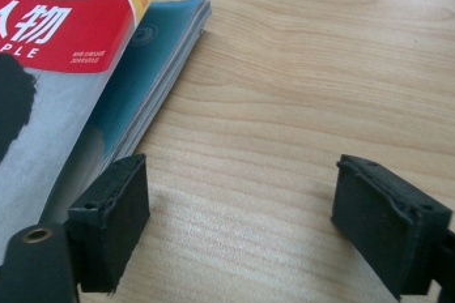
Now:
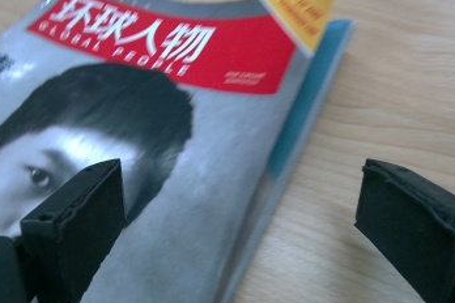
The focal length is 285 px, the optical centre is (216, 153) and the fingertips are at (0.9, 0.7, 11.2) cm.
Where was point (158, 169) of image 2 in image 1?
out of view
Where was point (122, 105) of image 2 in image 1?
out of view
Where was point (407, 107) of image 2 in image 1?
[261, 83]
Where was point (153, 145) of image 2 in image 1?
out of view
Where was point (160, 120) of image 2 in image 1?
out of view
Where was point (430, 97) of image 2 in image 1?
[284, 72]
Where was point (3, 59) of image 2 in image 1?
out of view
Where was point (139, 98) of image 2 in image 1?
out of view
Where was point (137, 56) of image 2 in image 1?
out of view
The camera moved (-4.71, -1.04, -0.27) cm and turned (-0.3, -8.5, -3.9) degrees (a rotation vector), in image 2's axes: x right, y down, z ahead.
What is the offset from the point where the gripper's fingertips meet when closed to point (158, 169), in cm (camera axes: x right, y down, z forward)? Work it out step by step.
Match in image 1: out of view, so can't triangulate
Depth ≈ 12.3 cm
Right of the camera = (x − centre x) × depth ÷ focal length = (158 − 216) × 12.3 ÷ 285 = -2.5 cm
Down from the camera = (y − centre y) × depth ÷ focal length = (169 − 153) × 12.3 ÷ 285 = 0.7 cm
Offset = (right, down, depth) − fingertips = (-2.5, 0.7, 12.3) − (0.9, 0.7, 11.2) = (-3.4, 0.0, 1.1) cm
Would the fingertips close on that exact spot? maybe
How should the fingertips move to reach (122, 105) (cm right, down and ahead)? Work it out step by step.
Match in image 1: out of view, so can't triangulate
Depth ≈ 14.6 cm
Right of the camera = (x − centre x) × depth ÷ focal length = (122 − 216) × 14.6 ÷ 285 = -4.8 cm
Down from the camera = (y − centre y) × depth ÷ focal length = (105 − 153) × 14.6 ÷ 285 = -2.5 cm
Offset = (right, down, depth) − fingertips = (-4.8, -2.5, 14.6) − (0.9, 0.7, 11.2) = (-5.7, -3.2, 3.4) cm
Would the fingertips close on that exact spot? no
